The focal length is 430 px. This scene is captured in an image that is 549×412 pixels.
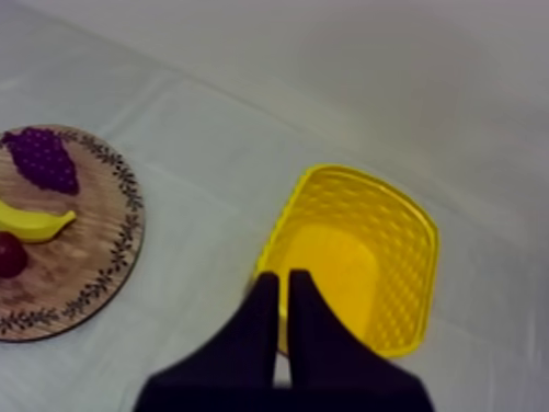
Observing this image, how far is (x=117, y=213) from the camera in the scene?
0.487 m

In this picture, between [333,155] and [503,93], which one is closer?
[503,93]

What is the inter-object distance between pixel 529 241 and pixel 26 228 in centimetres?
74.2

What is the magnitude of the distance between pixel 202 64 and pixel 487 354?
0.617m

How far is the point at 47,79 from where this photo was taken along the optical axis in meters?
0.593

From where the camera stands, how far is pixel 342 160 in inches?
25.53

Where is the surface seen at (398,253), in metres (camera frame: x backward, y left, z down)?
(-0.516, -0.155, 0.060)

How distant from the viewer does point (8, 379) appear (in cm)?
34.9

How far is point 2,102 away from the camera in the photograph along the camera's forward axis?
0.544 m

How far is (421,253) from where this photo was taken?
1.582 ft

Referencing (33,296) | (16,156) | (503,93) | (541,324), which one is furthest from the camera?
(541,324)

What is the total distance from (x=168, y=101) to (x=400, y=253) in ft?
1.326

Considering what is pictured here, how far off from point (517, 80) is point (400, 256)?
28.9 cm

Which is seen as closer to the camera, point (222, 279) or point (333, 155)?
point (222, 279)

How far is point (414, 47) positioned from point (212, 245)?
0.371m

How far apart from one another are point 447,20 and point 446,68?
69 mm

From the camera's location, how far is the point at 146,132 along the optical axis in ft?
1.909

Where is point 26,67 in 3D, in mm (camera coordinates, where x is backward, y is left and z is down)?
(-597, 416, -230)

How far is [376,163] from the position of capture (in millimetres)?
650

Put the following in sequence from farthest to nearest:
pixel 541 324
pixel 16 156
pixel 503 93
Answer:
pixel 541 324 → pixel 503 93 → pixel 16 156

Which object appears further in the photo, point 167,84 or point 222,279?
point 167,84

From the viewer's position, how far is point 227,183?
566 mm

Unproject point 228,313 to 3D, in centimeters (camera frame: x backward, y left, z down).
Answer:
(-46.1, 5.2, 12.0)
